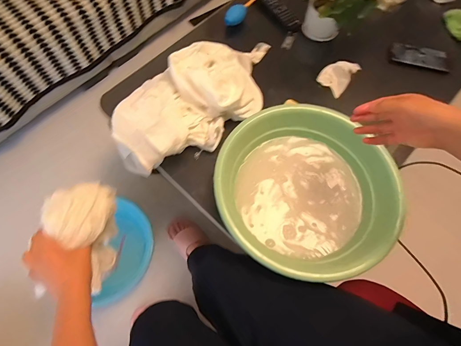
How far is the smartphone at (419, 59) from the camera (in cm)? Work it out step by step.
Opposite edges: (389, 50), (448, 62)
Actual size across the view: about 17.2 cm
Size in pixels = sqrt((448 - 389)^2 + (62 - 50)^2) = 60 px
Focal length: about 280 px
Depth = focal length * actual size / size in pixels = 280 * 17.2 / 60 = 80.3 cm
